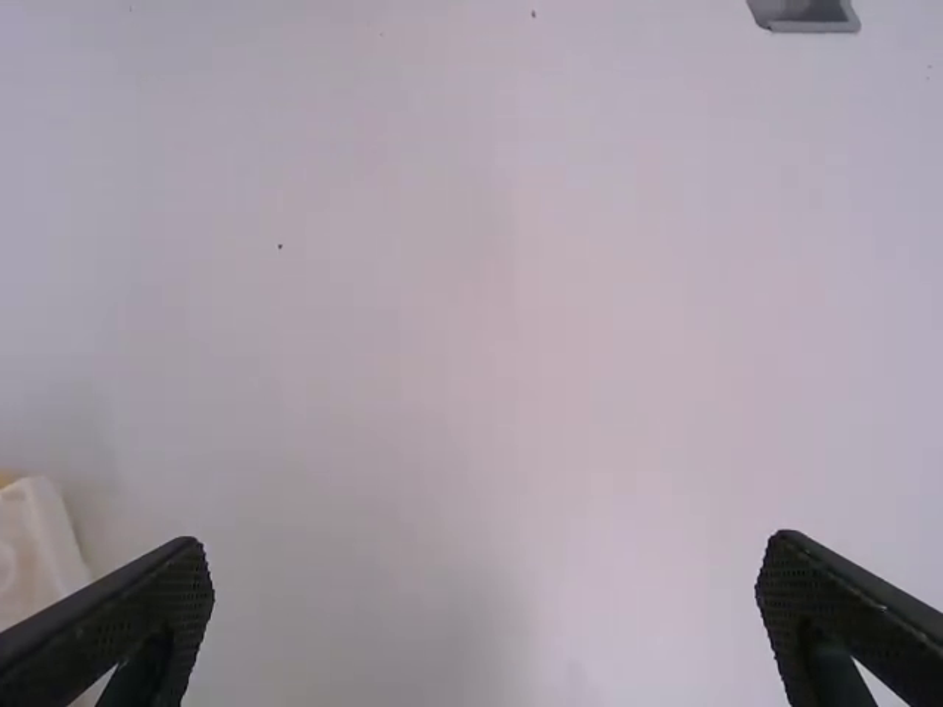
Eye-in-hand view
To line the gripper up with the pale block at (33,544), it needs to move 4.4 in to the left.
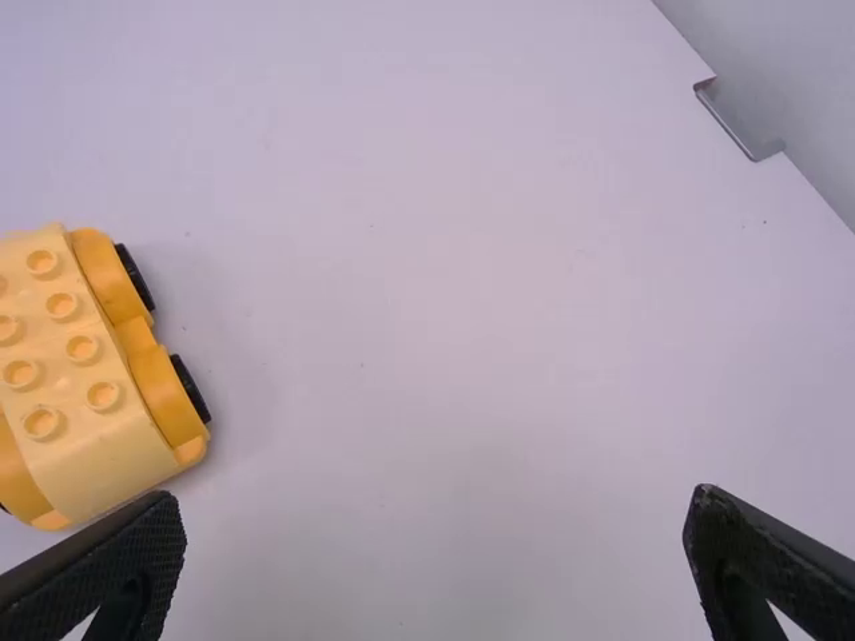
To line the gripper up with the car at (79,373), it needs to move 4.1 in to the left.
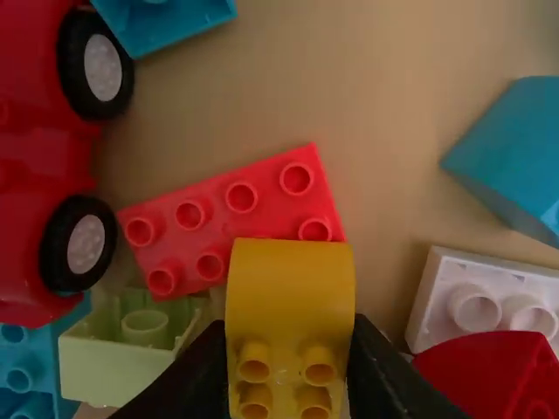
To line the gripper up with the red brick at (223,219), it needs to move 0.7 in to the left.
